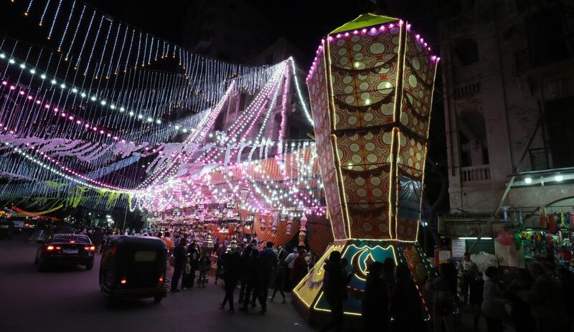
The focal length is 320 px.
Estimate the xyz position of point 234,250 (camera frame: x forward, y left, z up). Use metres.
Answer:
(8.09, 1.34, -2.15)

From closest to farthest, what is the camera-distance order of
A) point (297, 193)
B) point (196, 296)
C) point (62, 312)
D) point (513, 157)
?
1. point (62, 312)
2. point (196, 296)
3. point (513, 157)
4. point (297, 193)

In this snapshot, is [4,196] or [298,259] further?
[4,196]

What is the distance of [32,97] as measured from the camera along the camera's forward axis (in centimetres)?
1066

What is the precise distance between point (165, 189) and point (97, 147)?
8.47 m

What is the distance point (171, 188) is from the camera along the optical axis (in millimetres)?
22266

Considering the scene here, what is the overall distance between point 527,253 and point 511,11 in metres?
9.19

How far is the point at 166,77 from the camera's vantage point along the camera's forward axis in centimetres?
1448

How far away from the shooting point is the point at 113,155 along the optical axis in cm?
1616

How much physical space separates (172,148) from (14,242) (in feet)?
72.3

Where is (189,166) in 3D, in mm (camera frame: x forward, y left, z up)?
(18016, 5494, -41)

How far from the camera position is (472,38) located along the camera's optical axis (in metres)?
13.6

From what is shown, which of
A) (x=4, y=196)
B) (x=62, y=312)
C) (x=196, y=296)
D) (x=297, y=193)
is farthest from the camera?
(x=4, y=196)

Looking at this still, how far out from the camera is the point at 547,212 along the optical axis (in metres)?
10.1

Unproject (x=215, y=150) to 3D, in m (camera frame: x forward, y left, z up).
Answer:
(16.09, 3.60, 0.76)

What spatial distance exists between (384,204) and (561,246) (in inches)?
269

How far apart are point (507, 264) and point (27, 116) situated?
18072 millimetres

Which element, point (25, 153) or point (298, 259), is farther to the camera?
point (25, 153)

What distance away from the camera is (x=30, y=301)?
6984mm

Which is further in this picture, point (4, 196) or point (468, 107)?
point (4, 196)

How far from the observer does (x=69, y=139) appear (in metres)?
12.4

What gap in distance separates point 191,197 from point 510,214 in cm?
1722

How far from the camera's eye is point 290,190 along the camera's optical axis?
14906 millimetres
